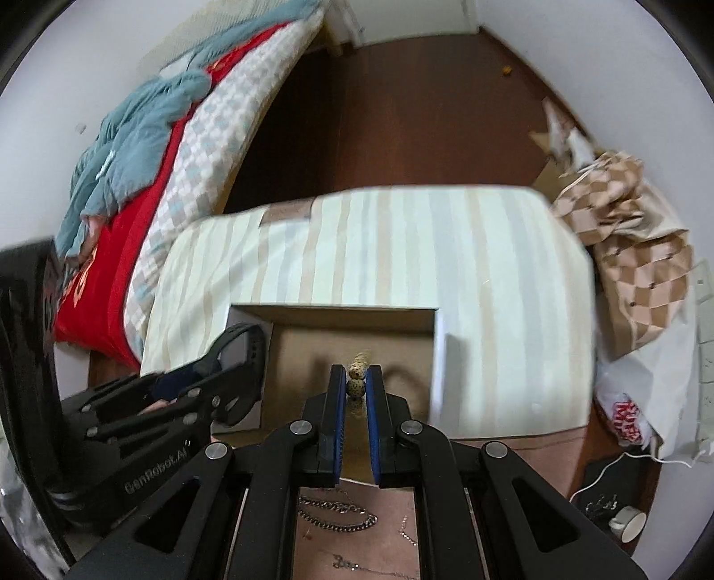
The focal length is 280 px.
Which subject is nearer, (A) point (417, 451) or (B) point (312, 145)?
(A) point (417, 451)

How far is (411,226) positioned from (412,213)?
0.016m

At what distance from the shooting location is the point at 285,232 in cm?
31.5

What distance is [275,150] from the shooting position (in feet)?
3.630

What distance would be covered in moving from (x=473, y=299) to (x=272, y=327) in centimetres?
20.2

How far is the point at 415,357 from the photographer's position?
0.229m

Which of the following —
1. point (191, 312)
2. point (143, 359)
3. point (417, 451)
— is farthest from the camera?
point (143, 359)

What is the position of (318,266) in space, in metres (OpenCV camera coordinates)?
(-0.040, -0.039, 0.291)

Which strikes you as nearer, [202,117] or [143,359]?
[143,359]

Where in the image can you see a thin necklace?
(357, 566)

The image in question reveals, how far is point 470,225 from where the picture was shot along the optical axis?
9.74 inches

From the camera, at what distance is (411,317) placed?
0.625ft

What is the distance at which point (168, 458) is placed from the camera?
74 mm

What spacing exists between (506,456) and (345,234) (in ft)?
0.870

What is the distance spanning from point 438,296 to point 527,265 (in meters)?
0.091

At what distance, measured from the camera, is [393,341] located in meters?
0.239

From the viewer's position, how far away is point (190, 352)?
0.316 metres

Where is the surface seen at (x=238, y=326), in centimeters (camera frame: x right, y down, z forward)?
(-8.3, 1.7, 18.3)
